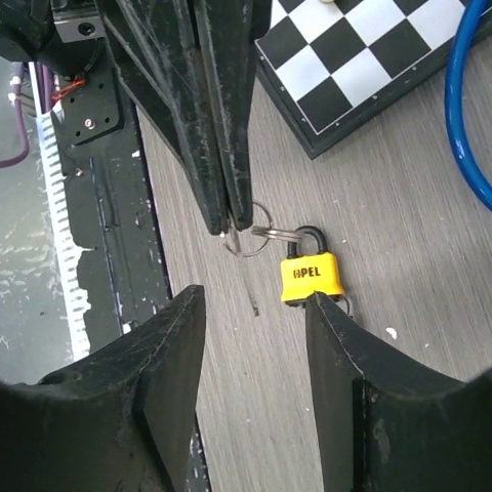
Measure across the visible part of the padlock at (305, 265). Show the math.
Real size ≈ 4.5 cm
Opposite edges: (281, 269), (337, 260)
Size in pixels = √((337 - 281)² + (269 - 260)²) = 57 px
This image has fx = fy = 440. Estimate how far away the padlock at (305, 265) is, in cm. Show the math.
Depth = focal length × real size / size in pixels = 440 × 4.5 / 57 = 34.7 cm
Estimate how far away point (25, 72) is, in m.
0.522
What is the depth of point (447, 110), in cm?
32.8
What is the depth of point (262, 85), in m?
0.387
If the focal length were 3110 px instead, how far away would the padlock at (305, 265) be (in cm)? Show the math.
Depth = focal length × real size / size in pixels = 3110 × 4.5 / 57 = 245.5 cm
